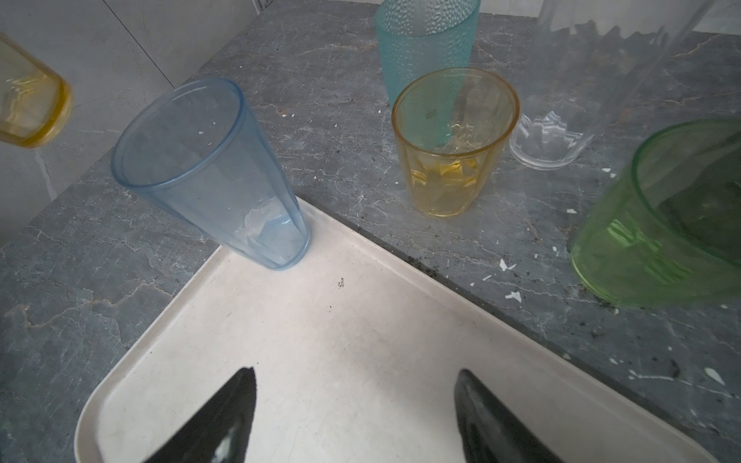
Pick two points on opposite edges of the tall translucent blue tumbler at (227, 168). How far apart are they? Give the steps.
Real size ~ 6.9 cm
Edges: (194, 225), (256, 120)
Apparent size = sqrt((256 - 194)**2 + (225 - 120)**2) = 122 px
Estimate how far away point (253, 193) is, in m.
0.16
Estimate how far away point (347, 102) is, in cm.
35.0
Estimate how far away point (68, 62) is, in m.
0.42
